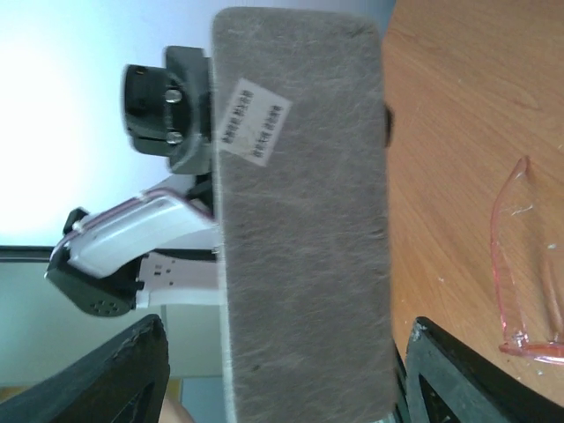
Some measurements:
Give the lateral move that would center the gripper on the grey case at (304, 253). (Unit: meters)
Right 0.006 m.
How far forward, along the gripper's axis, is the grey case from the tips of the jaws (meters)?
0.035 m.
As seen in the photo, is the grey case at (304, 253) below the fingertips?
No.
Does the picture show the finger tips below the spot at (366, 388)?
No.
